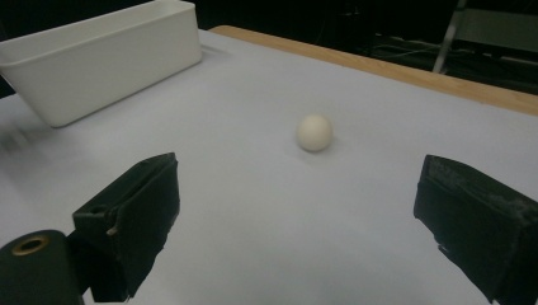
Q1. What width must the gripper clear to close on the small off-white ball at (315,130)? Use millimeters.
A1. Probably around 36mm.

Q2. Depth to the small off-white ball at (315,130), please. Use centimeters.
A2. Looks like 28.5cm.

